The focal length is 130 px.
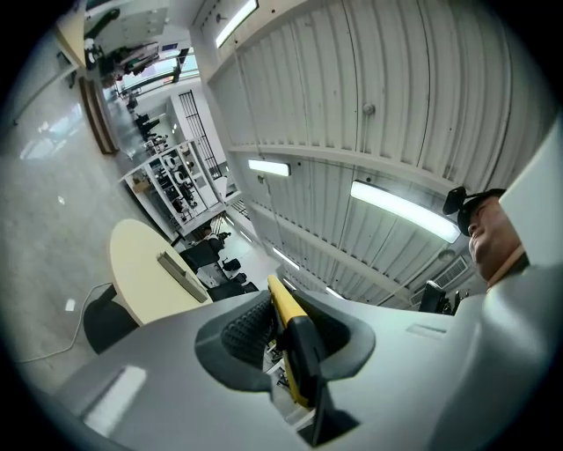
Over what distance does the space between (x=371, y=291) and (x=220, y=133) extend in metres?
5.623

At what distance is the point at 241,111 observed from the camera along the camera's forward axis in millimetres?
2273

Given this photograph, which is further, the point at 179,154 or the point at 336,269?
the point at 336,269

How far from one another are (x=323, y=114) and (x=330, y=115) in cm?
10.3

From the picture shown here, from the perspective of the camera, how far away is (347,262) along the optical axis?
2472 mm

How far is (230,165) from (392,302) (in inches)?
221.36

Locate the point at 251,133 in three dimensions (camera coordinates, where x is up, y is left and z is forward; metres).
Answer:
(2.013, 0.637, 2.528)

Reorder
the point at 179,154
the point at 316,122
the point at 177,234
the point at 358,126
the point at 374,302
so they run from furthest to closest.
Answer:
the point at 177,234 → the point at 374,302 → the point at 179,154 → the point at 316,122 → the point at 358,126

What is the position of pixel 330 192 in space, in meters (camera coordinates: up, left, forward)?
(0.543, -0.820, 2.069)

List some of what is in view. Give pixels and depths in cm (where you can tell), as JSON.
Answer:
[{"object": "knife", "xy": [287, 328]}, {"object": "box", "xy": [182, 275], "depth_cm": 81.7}]

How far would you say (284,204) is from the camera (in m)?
3.321

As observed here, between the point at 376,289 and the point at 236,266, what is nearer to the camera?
the point at 376,289

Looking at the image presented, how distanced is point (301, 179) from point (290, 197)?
2.148 feet

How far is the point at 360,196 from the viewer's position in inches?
52.22

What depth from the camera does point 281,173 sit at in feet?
6.832

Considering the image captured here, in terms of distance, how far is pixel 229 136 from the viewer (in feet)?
10.481

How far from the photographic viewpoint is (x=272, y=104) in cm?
173.1

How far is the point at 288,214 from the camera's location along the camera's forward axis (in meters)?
3.432
